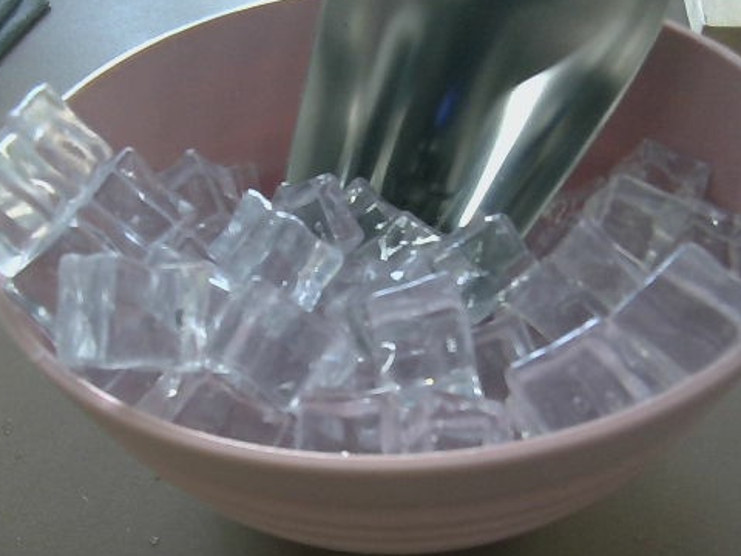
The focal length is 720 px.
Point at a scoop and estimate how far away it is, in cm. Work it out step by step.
Position in the image: (465, 101)
Opposite edges: (300, 111), (610, 111)
Size in the image = 610 − 300 = 310 px
True size ≈ 9.0 cm
Depth = focal length × true size ÷ size in the image = 720 × 9.0 ÷ 310 = 20.9 cm
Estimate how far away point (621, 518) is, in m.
0.214
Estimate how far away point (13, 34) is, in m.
0.453
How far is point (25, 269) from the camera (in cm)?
16.1
